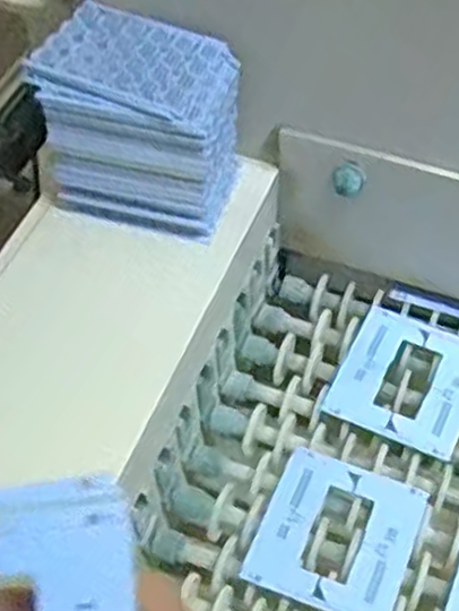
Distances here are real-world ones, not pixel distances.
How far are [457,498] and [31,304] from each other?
0.330 meters

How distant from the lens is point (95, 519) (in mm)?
297

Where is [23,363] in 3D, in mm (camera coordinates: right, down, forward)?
(-143, 41, 571)

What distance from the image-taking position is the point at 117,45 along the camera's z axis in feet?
1.790

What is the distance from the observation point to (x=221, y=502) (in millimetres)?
560

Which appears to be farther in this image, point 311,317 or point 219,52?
point 311,317

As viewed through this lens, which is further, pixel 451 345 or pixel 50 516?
pixel 451 345

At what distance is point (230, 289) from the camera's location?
1.952 ft

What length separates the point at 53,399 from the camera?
581mm

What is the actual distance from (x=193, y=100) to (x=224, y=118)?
0.033m

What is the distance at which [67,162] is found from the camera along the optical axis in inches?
21.80

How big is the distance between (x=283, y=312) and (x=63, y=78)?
263 mm

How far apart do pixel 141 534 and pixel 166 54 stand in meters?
0.315

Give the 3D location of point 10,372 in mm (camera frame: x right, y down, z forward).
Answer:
(-151, 47, 565)

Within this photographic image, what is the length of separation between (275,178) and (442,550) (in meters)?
0.296

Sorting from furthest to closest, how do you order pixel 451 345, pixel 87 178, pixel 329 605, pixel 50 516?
pixel 451 345 → pixel 87 178 → pixel 329 605 → pixel 50 516

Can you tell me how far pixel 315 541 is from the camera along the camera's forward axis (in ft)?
1.773

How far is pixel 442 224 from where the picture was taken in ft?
2.098

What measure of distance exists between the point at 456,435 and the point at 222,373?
0.595ft

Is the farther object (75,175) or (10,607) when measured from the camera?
(75,175)

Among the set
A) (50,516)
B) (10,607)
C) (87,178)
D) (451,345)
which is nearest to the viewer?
(50,516)

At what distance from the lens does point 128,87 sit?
0.526m

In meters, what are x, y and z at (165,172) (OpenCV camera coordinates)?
(-0.041, -0.086, 0.545)
